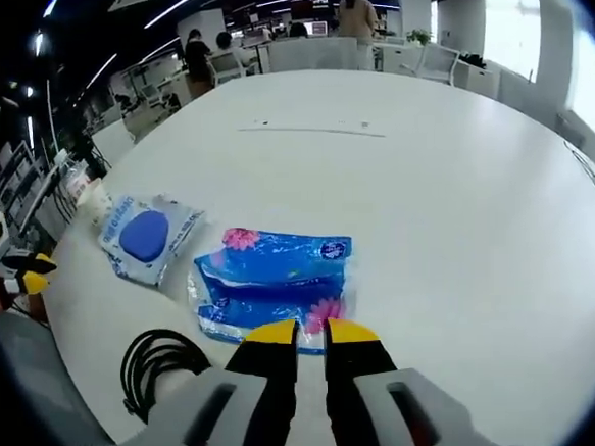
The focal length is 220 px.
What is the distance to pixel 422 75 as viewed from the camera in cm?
151.5

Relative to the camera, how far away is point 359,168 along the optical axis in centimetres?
27.3

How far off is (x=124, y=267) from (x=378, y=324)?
30.3cm

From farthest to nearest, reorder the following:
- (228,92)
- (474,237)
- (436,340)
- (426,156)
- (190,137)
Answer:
(228,92), (190,137), (426,156), (474,237), (436,340)

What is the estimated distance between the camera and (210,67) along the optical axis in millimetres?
2211

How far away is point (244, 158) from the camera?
329 millimetres

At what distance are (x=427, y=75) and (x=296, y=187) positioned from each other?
7.587 feet

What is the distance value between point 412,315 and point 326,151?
25.0cm

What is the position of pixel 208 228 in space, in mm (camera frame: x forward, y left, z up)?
(243, 106, -6)

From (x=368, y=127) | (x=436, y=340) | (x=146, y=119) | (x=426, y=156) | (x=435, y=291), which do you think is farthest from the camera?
(x=146, y=119)

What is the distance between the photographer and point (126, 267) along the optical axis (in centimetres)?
21.4

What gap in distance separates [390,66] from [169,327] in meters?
3.081

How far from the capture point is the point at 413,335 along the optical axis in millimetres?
137

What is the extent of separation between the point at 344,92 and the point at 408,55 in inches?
95.99

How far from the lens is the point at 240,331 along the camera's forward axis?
6.28 inches

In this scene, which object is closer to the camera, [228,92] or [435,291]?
[435,291]

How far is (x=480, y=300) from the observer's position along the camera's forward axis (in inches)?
5.41

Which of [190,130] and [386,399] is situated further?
[190,130]

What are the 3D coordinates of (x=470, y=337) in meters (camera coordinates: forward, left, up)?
(0.120, -0.148, -0.098)

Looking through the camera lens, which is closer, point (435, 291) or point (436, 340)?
point (436, 340)

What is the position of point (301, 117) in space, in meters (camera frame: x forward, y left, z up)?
(0.405, -0.007, 0.215)

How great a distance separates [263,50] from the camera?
2.885 m

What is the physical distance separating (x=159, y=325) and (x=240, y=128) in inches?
15.45
